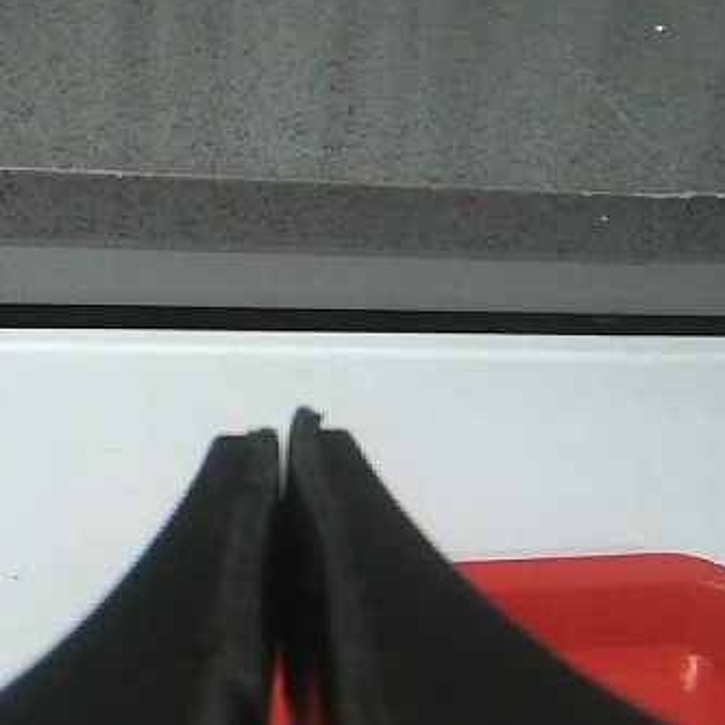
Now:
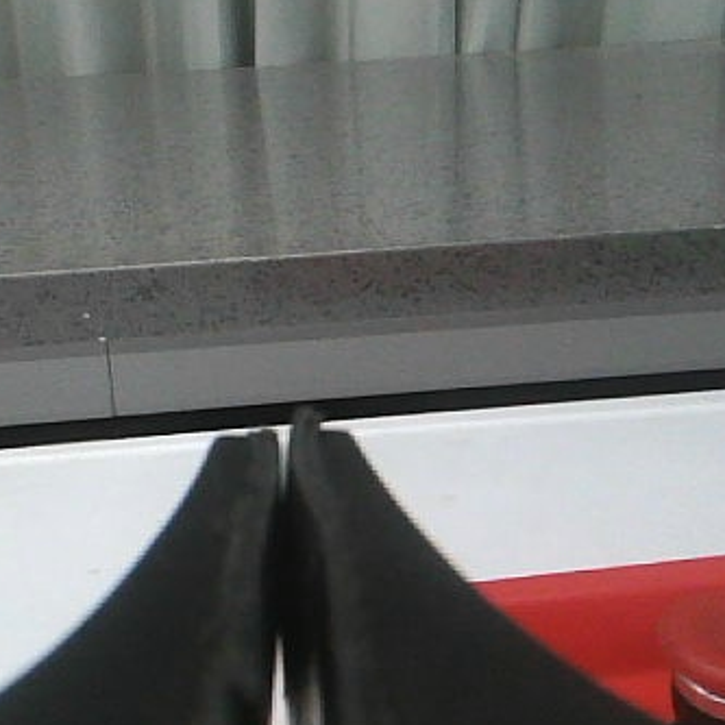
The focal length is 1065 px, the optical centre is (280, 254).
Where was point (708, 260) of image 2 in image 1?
[570, 223]
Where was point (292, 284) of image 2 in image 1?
[156, 202]
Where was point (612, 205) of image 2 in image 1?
[491, 147]
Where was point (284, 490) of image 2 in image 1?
on the gripper
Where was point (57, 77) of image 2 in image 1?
out of view
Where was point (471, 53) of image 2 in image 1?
out of view
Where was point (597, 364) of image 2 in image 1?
[447, 301]
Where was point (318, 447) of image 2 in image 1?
on the gripper
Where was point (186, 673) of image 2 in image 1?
on the gripper
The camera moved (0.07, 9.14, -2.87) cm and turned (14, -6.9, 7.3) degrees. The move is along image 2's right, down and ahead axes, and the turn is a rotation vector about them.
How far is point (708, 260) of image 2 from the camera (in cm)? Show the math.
In image 1: (570, 223)
Lens distortion: small
Corrected for the turn = (570, 223) rotated by (-14, 6.9, -7.3) degrees = (731, 443)
Disparity in y = 443 - 260 = 183 px
Pixels from centre = 443 - 254 = 189 px
Depth = (focal length · move down - pixels from centre · move ahead) / disparity = (1065 · 9.14 - 189 · (-2.87)) / 183 = (9734.1 - (-542.43)) / 183 = 10276.53 / 183 = 56.2 cm
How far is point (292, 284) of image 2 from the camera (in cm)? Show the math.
In image 1: (156, 202)
Lens distortion: small
Corrected for the turn = (156, 202) rotated by (-14, 6.9, -7.3) degrees = (295, 472)
Disparity in y = 472 - 284 = 188 px
Pixels from centre = 472 - 254 = 218 px
Depth = (focal length · move down - pixels from centre · move ahead) / disparity = (1065 · 9.14 - 218 · (-2.87)) / 188 = (9734.1 - (-625.66)) / 188 = 10359.76 / 188 = 55.1 cm
